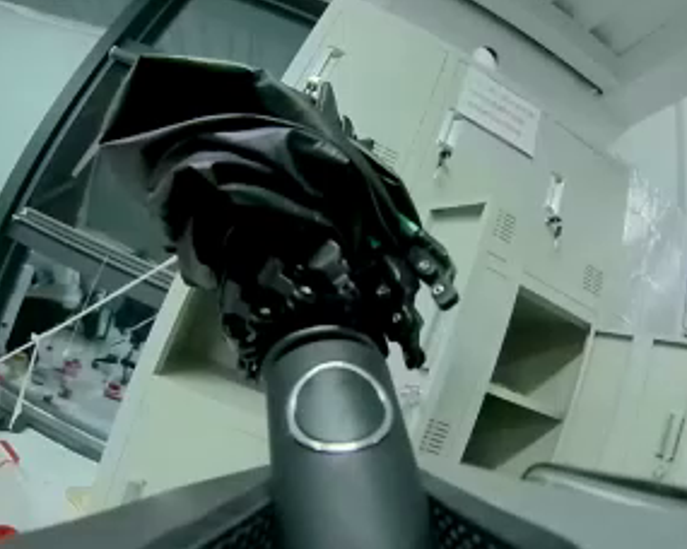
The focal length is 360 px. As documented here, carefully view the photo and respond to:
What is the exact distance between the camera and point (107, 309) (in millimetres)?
1523

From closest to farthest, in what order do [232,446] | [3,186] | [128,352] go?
[232,446] < [3,186] < [128,352]

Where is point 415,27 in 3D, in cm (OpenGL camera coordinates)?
(16.8, 56.0, -72.5)

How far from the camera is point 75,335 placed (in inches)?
58.45

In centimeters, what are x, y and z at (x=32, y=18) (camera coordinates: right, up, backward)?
(-144.1, 120.4, -115.0)

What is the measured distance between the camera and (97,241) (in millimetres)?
1156

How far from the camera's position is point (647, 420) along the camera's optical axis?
22.79 inches

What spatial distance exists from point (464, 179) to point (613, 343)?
497 millimetres

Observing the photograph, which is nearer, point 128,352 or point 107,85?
point 107,85

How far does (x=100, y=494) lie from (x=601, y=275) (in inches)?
44.05

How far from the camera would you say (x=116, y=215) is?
1.396 metres

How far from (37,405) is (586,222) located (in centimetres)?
198.4

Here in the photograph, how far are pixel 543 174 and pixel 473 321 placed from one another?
39.6cm

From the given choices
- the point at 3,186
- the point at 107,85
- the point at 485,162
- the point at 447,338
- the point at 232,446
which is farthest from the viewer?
the point at 107,85

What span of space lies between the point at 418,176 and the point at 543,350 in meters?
0.570

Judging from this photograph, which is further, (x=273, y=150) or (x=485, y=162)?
(x=485, y=162)

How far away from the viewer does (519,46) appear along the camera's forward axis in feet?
4.455

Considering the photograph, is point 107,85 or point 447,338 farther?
point 107,85

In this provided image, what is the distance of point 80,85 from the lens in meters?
1.114

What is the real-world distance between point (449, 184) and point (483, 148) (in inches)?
5.03

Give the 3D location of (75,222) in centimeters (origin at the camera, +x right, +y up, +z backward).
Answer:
(-113.5, 21.9, -132.1)

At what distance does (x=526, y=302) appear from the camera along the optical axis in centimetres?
73.0

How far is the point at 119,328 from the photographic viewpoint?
1526 millimetres
